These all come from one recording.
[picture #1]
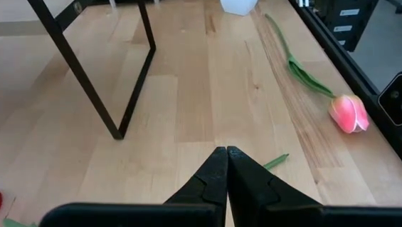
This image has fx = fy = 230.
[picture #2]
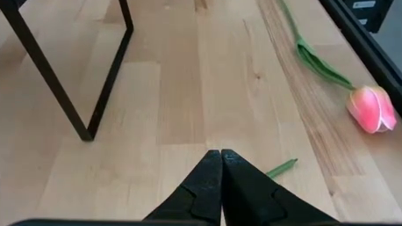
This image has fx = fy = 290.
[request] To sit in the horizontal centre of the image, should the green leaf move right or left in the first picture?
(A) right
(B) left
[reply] B
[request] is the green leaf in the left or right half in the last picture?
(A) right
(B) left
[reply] A
